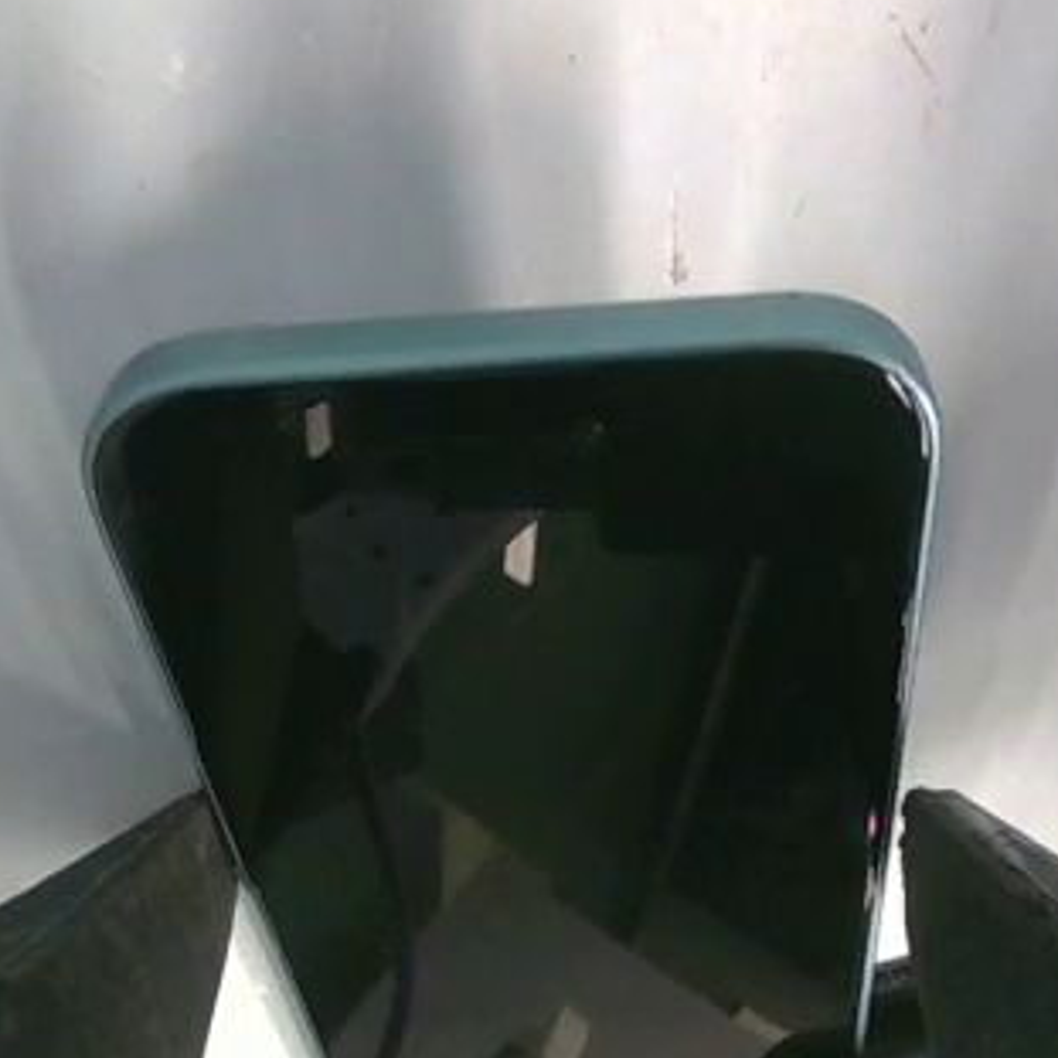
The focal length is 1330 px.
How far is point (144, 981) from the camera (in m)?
0.119
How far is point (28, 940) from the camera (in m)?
0.100
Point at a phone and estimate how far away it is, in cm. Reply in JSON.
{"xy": [529, 722], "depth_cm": 13.4}
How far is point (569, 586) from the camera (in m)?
0.123
